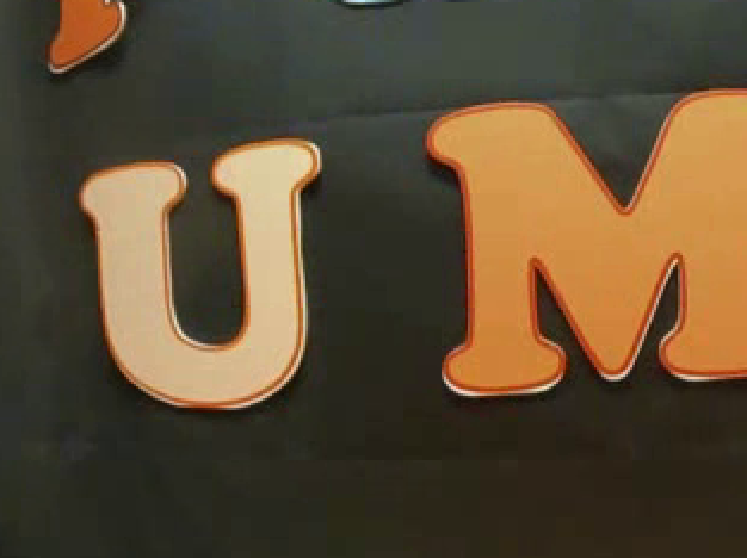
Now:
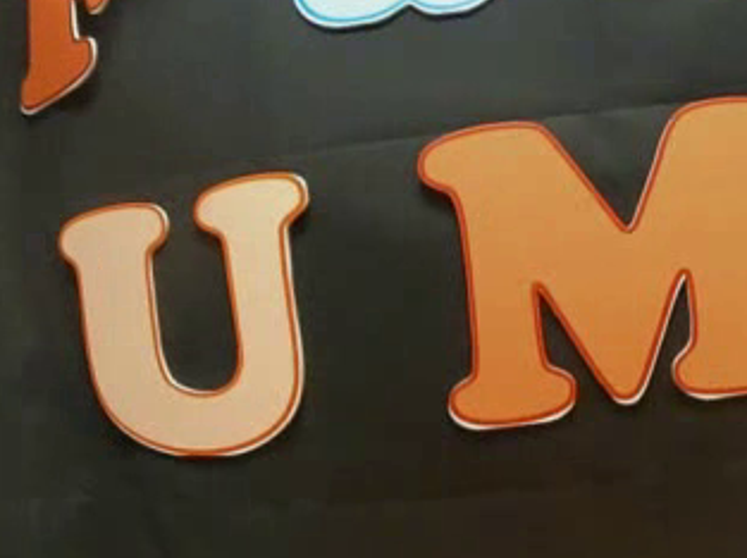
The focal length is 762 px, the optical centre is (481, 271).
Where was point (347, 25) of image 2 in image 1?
[367, 1]
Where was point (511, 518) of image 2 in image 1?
[495, 484]
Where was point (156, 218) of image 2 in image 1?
[174, 177]
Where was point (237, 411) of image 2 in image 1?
[241, 366]
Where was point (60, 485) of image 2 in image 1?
[68, 432]
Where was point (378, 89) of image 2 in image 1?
[394, 64]
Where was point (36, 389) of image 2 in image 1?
[50, 337]
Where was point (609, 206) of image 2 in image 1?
[609, 189]
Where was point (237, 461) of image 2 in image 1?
[238, 414]
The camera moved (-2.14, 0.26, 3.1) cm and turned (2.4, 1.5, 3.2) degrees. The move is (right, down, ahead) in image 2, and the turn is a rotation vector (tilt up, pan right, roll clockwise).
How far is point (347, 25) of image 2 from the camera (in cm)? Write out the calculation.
Same point in image 1: (367, 1)
Lens distortion: too large to triangulate
Depth by eye: about 78.7 cm
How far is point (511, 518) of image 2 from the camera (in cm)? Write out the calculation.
Same point in image 1: (495, 484)
Lens distortion: too large to triangulate
Depth by eye: about 73.2 cm
